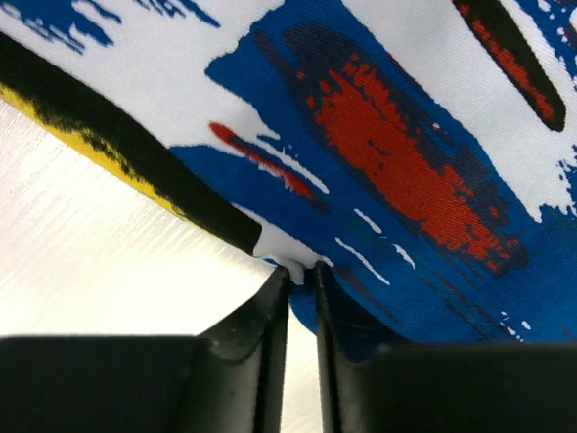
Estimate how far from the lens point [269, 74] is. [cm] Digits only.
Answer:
11.1
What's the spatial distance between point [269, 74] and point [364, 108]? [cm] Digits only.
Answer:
3.0
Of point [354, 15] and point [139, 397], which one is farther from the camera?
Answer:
point [354, 15]
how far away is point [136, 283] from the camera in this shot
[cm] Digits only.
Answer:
14.6
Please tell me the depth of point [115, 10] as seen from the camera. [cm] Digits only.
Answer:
10.2
